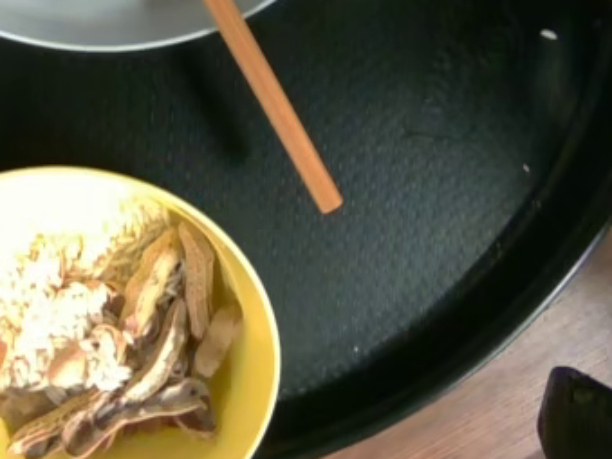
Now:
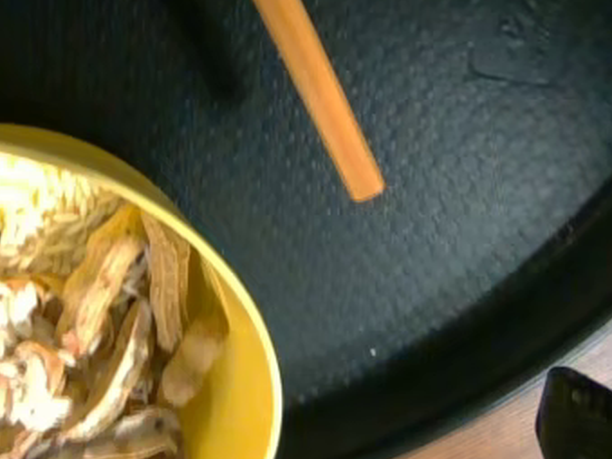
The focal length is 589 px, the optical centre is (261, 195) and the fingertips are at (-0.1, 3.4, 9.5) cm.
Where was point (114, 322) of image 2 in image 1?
[159, 315]
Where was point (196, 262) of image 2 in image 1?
[218, 265]
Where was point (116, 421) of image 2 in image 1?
[162, 389]
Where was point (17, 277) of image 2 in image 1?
[92, 281]
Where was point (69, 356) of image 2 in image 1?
[129, 336]
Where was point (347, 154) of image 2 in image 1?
[316, 180]
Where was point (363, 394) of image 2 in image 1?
[349, 384]
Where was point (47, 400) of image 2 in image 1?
[115, 367]
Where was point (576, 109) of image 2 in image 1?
[486, 155]
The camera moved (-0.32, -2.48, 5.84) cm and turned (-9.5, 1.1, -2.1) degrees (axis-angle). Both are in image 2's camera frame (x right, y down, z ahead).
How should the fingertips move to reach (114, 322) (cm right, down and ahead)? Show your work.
In image 1: (159, 315)
Lens distortion: small
With the camera's turn undone = (159, 315) rotated by (9.5, -1.1, 2.1) degrees = (147, 212)
Parallax in y = 212 - 322 = -110 px
Pixels from centre = 212 - 195 = 17 px
Depth = (focal length * move down - pixels from centre * move ahead) / parallax = (589 * (-2.48) - 17 * 5.84) / (-110) = (-1460.72 - 99.28) / (-110) = -1560 / (-110) = 14.2 cm
Right of the camera = (x - centre x) * depth / focal length = (114 - 261) * 14.2 / 589 = -3.5 cm
Down from the camera = (y - centre y) * depth / focal length = (322 - 195) * 14.2 / 589 = 3.1 cm
From the fingertips = (right, down, depth) - fingertips = (-3.5, 3.1, 14.2) - (-0.1, 3.4, 9.5) = (-3.4, -0.3, 4.7) cm
Between the fingers? no
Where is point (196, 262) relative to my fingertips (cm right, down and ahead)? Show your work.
In image 1: (218, 265)
Lens distortion: small
With the camera's turn undone = (218, 265) rotated by (9.5, -1.1, 2.1) degrees = (206, 165)
Parallax in y = 165 - 262 = -97 px
Pixels from centre = 165 - 195 = -30 px
Depth = (focal length * move down - pixels from centre * move ahead) / parallax = (589 * (-2.48) - (-30) * 5.84) / (-97) = (-1460.72 - (-175.2)) / (-97) = -1285.52 / (-97) = 13.3 cm
Right of the camera = (x - centre x) * depth / focal length = (196 - 261) * 13.3 / 589 = -1.5 cm
Down from the camera = (y - centre y) * depth / focal length = (262 - 195) * 13.3 / 589 = 1.5 cm
From the fingertips = (right, down, depth) - fingertips = (-1.5, 1.5, 13.3) - (-0.1, 3.4, 9.5) = (-1.4, -1.9, 3.8) cm
Between the fingers? no
